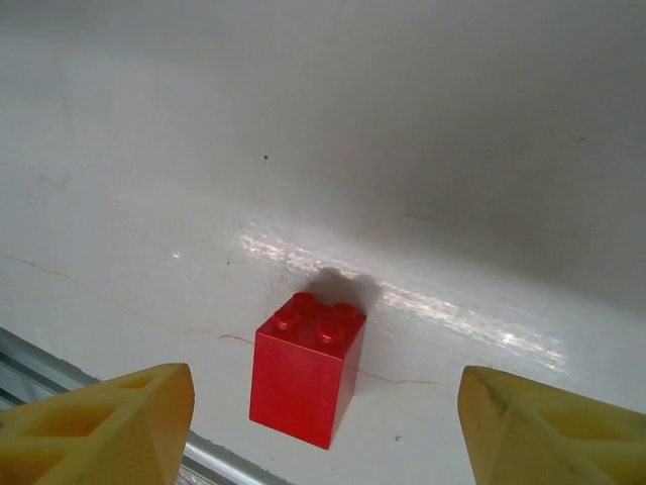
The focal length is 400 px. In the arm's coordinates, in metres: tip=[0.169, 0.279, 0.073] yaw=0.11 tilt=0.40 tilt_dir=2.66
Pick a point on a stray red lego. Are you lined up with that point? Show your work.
Stray red lego: at (305, 382)
Going straight down, the gripper lands at: (379, 295)
Gap right in the picture: about -0.018 m
Gap up in the picture: about -0.022 m
Picture right, in the arm's axes = (cos(yaw), sin(yaw)) = (cos(0.11), sin(0.11)) = (0.994, 0.110)
Picture up, in the arm's axes = (-sin(yaw), cos(yaw)) = (-0.110, 0.994)
Move = gap right * picture right + gap up * picture up = -0.018 * (0.994, 0.110) + (-0.022) * (-0.110, 0.994) = (-0.015, -0.024) m
Goal = tip + move = (0.169, 0.279) + (-0.015, -0.024) = (0.154, 0.255) m
Length of the move = sqrt((-0.015)^2 + (-0.024)^2) = 0.028 m
Lined up (within 0.02 m)? 0.028 >= 0.02, so no
